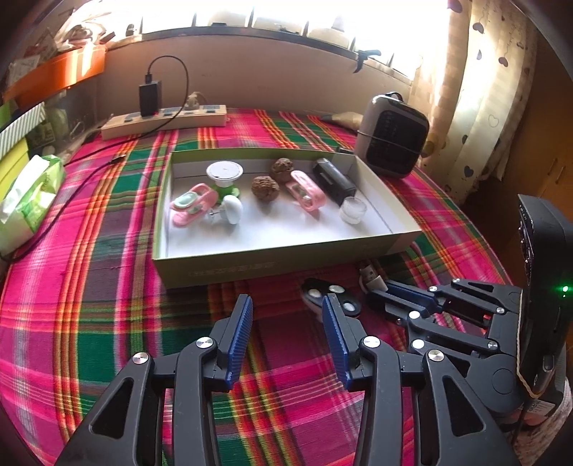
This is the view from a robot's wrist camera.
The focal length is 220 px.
Tell me how far into the scene the point at (x=122, y=364) sits, measured from the camera.
9.8 cm

Tell me how far into the scene the point at (x=136, y=326) sits, measured from the camera.
11.9 cm

Tell me how far into the scene the point at (x=112, y=155) sits, measured from the camera.
24.1 cm

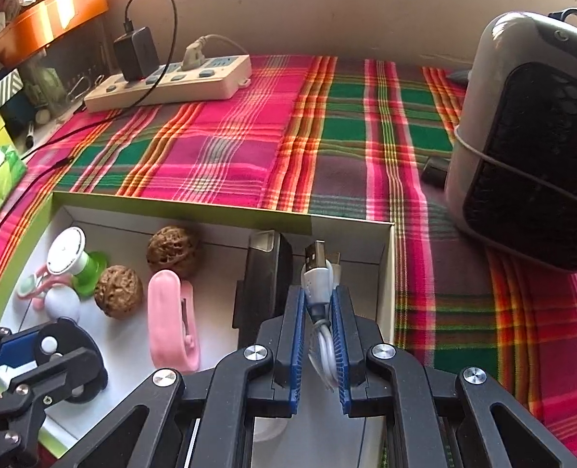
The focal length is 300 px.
Tell me how far into the scene the point at (x=67, y=237) sits, measured from the camera.
14.5 cm

Tell me how far into the scene the point at (x=157, y=184) sits, measured from the camera.
21.2 cm

Tell me how far into the scene the point at (x=335, y=183) sits, measured from the camera.
19.2 cm

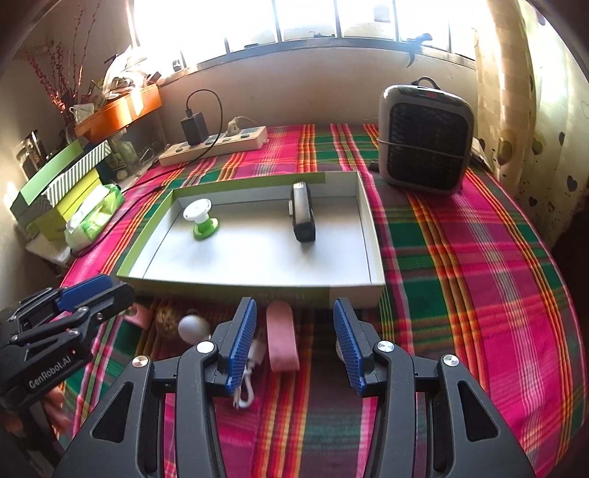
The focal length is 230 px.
Tell me how far into the scene the point at (x=455, y=332) sits, measured from the camera.
13.5 cm

Tell me how far into the scene the point at (x=215, y=254) sits, measured from the camera.
22.4 cm

Tell me how far into the scene the point at (x=250, y=417) sits, measured from the camera.
11.9 cm

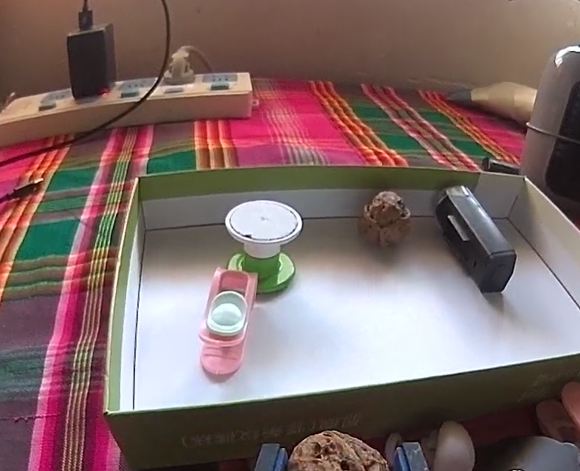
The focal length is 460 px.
Tell me how far into the scene the point at (x=22, y=111) sits, measured from the camera.
37.4 cm

Tell me how far into the scene the point at (x=517, y=395) sits, measured from the camera.
15.3 cm

Tell me how far into the scene the point at (x=155, y=31) sits, measured from the camera.
50.5 cm

